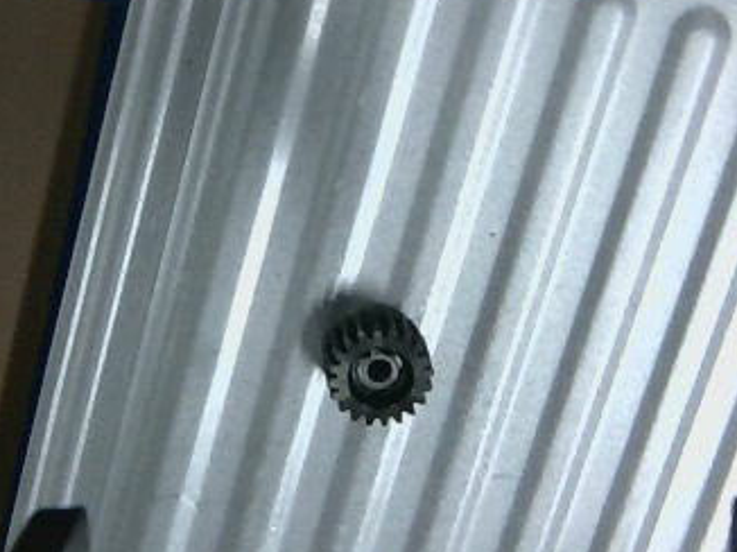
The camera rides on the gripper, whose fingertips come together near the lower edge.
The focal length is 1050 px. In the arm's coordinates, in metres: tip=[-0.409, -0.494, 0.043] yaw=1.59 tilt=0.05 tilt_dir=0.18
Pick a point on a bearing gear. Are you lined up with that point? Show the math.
Bearing gear: pixel (378, 360)
Spot straight below the gripper: (383, 397)
Gap right in the picture ≈ -0.001 m
Gap up in the picture ≈ 0.007 m
Picture right, in the arm's axes = (cos(yaw), sin(yaw)) = (cos(1.59), sin(1.59)) = (-0.019, 1.000)
Picture up, in the arm's axes = (-sin(yaw), cos(yaw)) = (-1.000, -0.019)
Move = gap right * picture right + gap up * picture up = -0.001 * (-0.019, 1.000) + 0.007 * (-1.000, -0.019) = (-0.007, -0.001) m
Target = tip + move = (-0.409, -0.494) + (-0.007, -0.001) = (-0.416, -0.495) m
Distance to move = sqrt((-0.007)^2 + (-0.001)^2) = 0.007 m
Lined up (within 0.02 m)? 0.007 < 0.02, so yes
